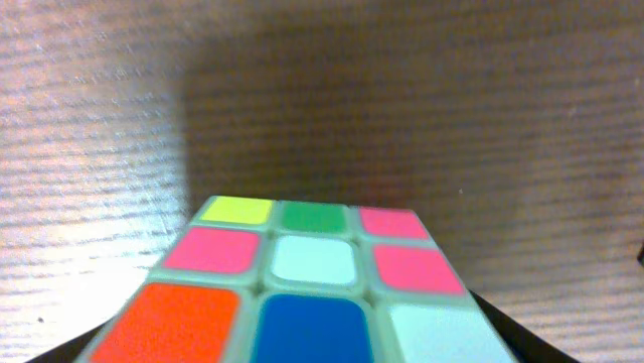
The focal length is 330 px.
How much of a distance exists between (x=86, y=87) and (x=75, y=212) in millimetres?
35

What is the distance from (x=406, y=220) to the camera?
0.084 m

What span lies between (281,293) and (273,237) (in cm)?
1.8

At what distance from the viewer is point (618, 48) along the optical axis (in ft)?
0.256

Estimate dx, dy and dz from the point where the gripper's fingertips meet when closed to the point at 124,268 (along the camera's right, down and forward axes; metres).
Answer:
(-0.057, -0.009, 0.001)

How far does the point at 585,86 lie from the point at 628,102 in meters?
0.013

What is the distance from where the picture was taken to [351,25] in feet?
0.249

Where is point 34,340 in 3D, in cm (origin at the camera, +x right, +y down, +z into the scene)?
(-9.1, 5.1, 10.3)

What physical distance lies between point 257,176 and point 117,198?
3.9cm

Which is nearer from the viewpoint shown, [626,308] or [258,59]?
[258,59]

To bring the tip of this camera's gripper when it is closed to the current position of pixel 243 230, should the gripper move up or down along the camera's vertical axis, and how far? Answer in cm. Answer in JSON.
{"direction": "up", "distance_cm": 2.4}

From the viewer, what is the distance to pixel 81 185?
0.286 ft

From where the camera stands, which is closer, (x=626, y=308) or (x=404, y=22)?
(x=404, y=22)

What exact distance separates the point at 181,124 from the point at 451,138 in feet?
0.227

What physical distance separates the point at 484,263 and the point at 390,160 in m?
0.044

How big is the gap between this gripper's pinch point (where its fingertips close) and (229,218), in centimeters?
3.8

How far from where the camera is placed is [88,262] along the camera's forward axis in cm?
9.5

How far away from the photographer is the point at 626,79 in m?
0.080

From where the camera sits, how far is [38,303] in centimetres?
9.9

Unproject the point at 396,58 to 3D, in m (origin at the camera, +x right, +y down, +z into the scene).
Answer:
(0.019, -0.029, 0.078)

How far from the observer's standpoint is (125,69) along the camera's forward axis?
0.256ft

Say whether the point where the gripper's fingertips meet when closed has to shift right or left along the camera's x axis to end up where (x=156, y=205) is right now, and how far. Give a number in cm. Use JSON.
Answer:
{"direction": "left", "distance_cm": 4.4}

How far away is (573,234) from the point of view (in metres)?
0.094

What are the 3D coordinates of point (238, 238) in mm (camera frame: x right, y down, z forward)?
(-17, 12, 69)
